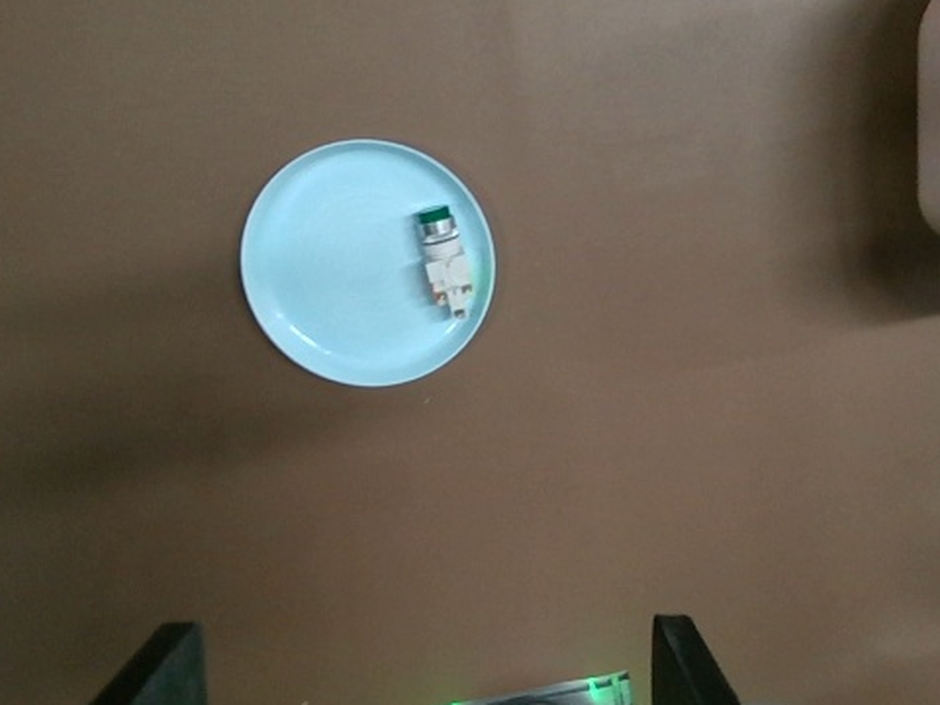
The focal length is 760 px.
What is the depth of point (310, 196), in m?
0.55
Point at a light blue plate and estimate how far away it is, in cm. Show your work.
Location: (337, 290)
Edges: (241, 262), (494, 262)
Apparent size = 494 - 241 = 253 px
Real size ≈ 18.6 cm
Distance from the camera = focal length · real size / apparent size = 760 · 18.6 / 253 = 55.9 cm
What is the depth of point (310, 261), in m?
0.57
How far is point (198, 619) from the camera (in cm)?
67.1
